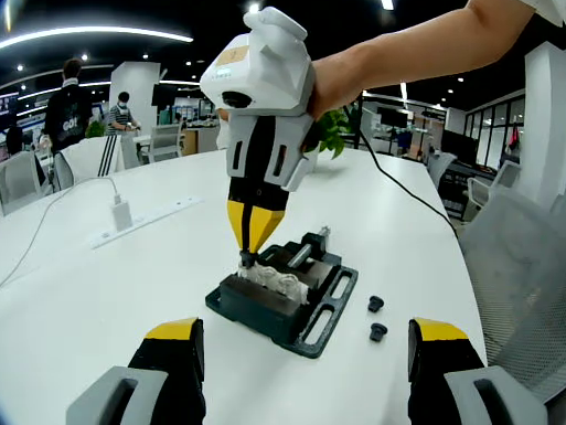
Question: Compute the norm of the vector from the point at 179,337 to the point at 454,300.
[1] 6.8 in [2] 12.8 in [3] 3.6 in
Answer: 2

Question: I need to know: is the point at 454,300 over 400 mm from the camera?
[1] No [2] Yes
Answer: 1

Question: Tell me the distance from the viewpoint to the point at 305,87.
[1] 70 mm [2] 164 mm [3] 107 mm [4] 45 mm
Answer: 2

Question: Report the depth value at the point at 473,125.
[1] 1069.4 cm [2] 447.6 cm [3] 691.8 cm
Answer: 2

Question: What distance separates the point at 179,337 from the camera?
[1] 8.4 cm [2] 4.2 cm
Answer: 1

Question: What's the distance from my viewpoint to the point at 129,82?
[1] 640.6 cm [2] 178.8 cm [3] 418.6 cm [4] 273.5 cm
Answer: 3

